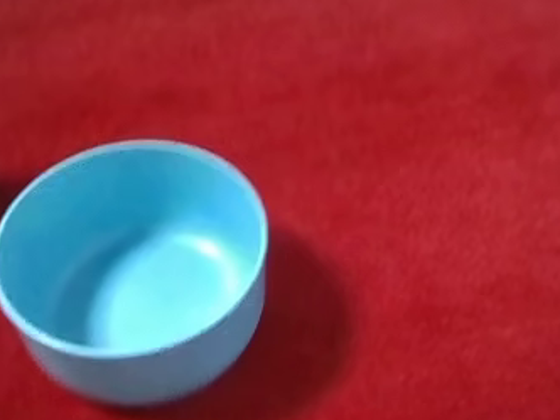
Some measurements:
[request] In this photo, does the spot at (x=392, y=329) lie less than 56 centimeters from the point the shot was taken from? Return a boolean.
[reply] True
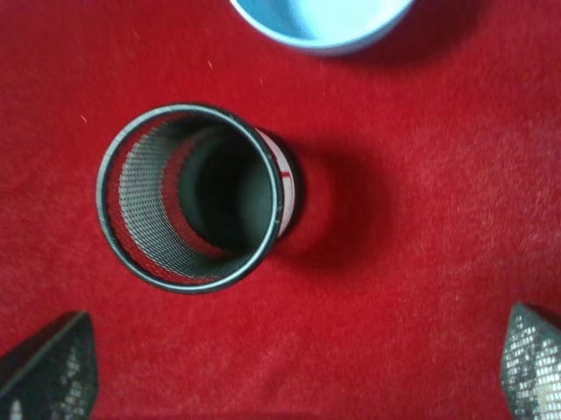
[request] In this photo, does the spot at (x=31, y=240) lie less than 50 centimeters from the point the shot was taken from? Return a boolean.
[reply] True
